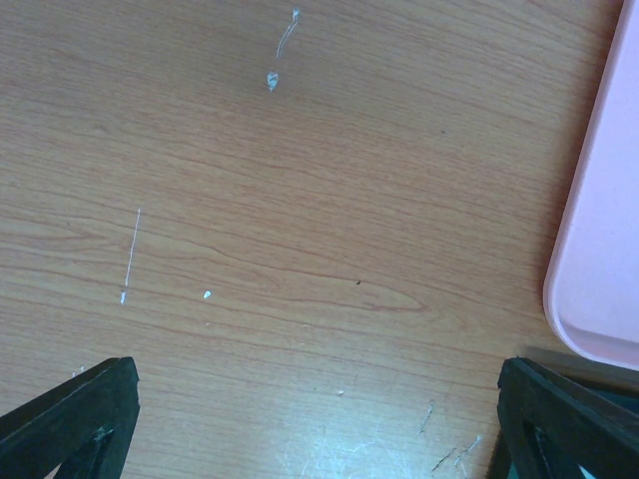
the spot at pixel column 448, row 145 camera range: 0.19 metres.
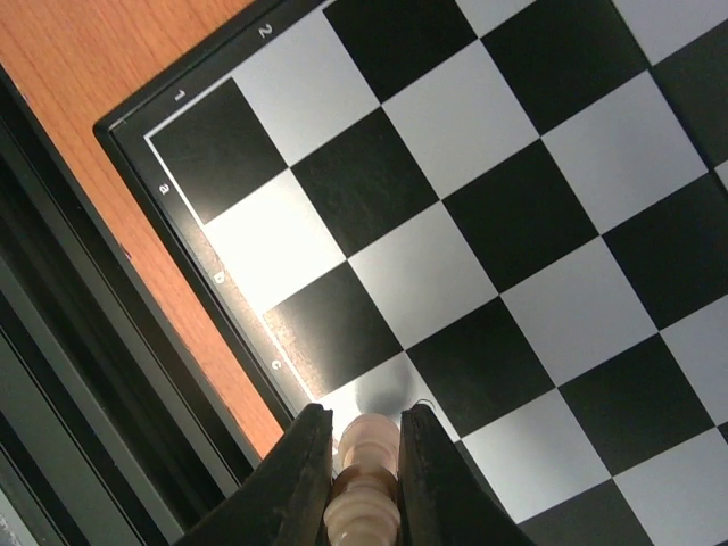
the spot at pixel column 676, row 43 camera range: 0.11 metres.
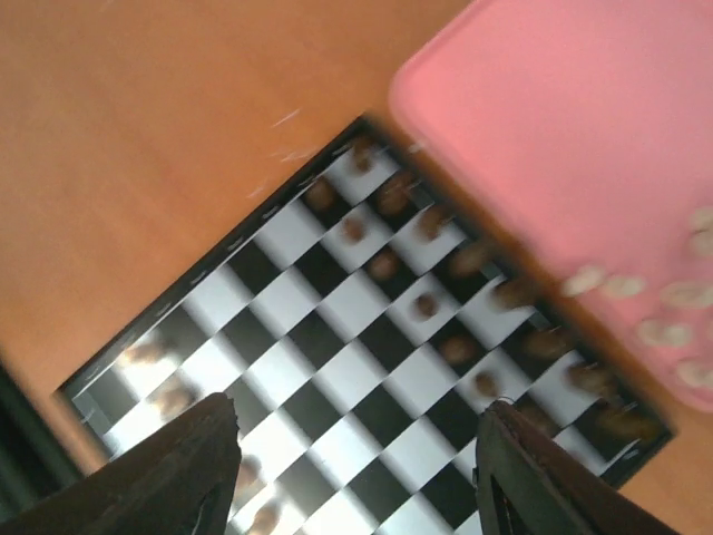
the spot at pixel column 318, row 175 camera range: 0.29 metres.
